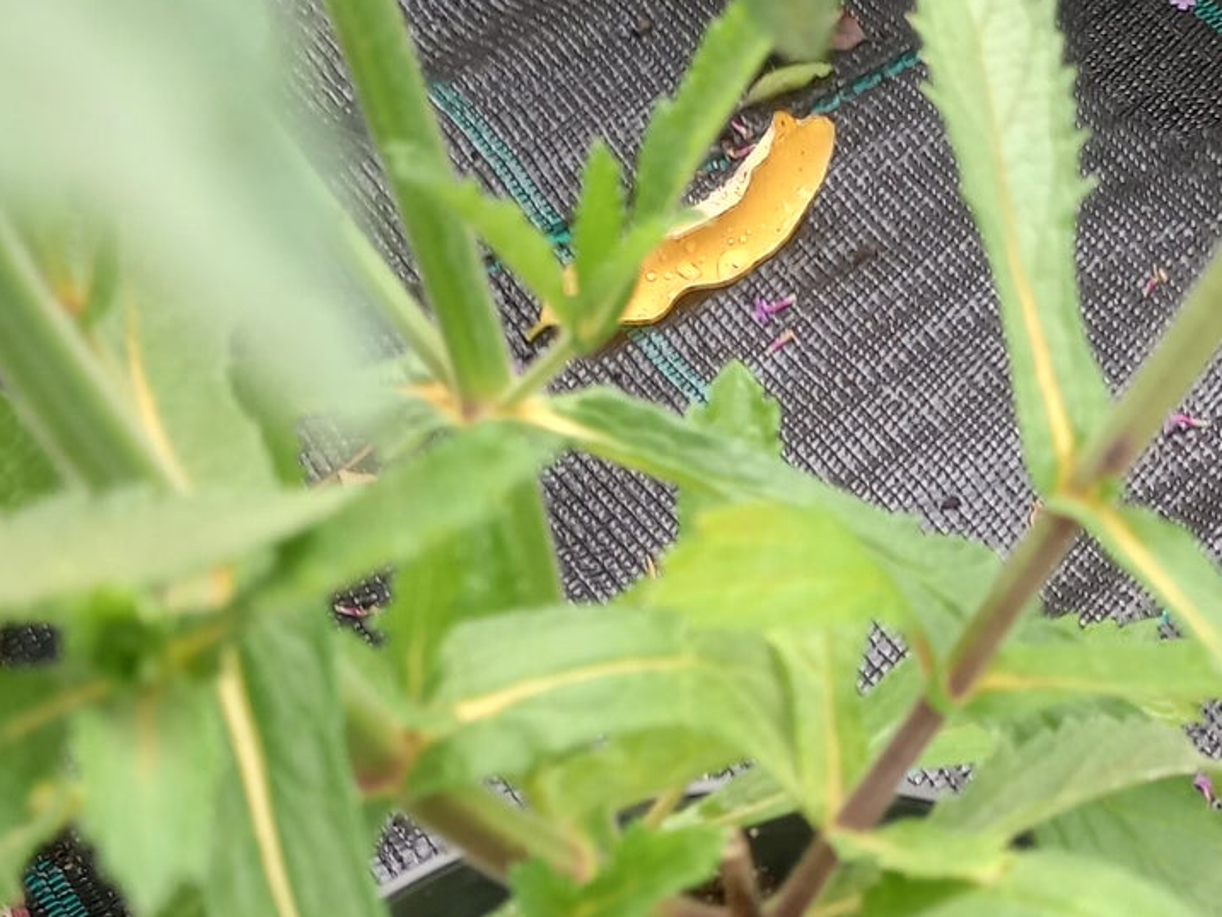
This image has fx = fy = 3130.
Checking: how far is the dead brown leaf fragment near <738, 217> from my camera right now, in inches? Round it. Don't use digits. twenty-two inches
